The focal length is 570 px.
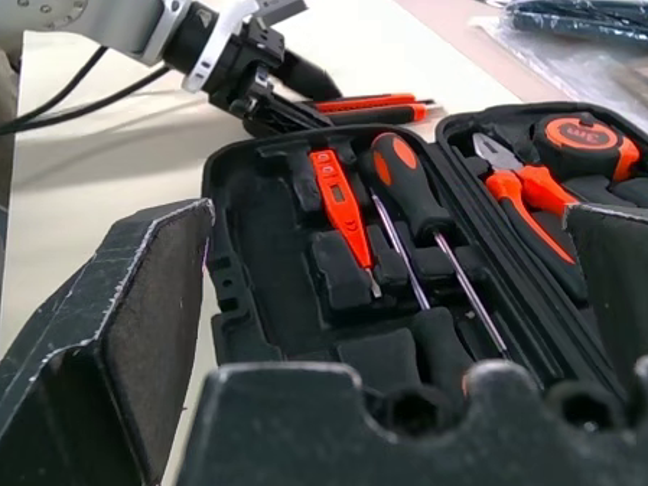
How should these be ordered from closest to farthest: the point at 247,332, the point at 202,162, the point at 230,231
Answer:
the point at 247,332
the point at 230,231
the point at 202,162

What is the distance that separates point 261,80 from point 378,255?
0.15 metres

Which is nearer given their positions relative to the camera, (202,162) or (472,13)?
(202,162)

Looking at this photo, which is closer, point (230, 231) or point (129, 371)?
point (129, 371)

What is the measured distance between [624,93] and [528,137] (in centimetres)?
16.1

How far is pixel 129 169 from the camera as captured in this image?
39.1 centimetres

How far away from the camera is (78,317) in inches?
2.52

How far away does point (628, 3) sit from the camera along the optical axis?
1.518ft

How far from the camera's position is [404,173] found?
12.95 inches

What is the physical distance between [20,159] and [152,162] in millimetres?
87

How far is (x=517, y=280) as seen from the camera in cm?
26.9

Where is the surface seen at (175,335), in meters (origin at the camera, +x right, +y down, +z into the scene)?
(-0.020, 0.013, 0.081)

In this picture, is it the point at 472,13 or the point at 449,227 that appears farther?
the point at 472,13

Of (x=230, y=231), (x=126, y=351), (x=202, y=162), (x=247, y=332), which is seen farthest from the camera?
(x=202, y=162)

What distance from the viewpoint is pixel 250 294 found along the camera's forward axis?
262 millimetres

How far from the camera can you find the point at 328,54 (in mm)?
536

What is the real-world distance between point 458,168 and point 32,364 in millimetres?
299

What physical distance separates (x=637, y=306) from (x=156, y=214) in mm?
71

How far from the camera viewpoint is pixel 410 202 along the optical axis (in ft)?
1.03

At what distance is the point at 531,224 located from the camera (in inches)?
11.71

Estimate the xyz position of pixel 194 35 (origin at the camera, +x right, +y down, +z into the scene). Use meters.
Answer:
(-0.081, -0.130, 0.352)

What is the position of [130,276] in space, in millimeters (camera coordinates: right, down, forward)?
(-23, 4, 69)

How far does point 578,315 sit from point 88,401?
0.24 m
